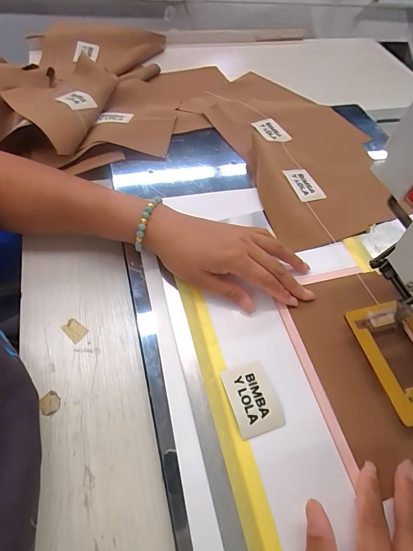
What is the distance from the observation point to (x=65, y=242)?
0.366 meters

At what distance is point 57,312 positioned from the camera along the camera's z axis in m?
0.320

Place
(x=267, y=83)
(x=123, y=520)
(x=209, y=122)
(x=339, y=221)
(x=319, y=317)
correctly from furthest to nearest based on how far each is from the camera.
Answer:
(x=267, y=83) > (x=209, y=122) > (x=339, y=221) > (x=319, y=317) > (x=123, y=520)

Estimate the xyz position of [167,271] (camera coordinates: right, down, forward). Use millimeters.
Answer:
(-42, -4, 325)

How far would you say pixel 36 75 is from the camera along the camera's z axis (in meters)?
0.519

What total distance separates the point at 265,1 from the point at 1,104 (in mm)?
977

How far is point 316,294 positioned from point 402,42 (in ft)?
4.374

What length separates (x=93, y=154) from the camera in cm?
42.3

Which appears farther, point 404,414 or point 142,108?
point 142,108

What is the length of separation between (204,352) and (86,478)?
0.139m

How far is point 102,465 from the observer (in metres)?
0.255

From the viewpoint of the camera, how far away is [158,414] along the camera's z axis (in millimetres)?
261

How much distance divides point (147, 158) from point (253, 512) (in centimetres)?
41.0

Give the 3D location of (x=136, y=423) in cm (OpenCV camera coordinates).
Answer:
(-6.3, 13.3, 27.4)

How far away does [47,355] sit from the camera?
296 millimetres

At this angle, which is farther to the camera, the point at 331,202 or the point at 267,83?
the point at 267,83

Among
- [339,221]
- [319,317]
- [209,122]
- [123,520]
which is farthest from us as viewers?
[209,122]

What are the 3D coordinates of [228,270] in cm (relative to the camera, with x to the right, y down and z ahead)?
(2.1, -0.5, 29.7)

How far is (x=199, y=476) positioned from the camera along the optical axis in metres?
0.237

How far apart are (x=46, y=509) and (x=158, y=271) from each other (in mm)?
221

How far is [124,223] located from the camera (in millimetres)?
307

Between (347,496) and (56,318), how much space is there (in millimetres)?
305

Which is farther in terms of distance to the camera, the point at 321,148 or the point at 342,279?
the point at 321,148
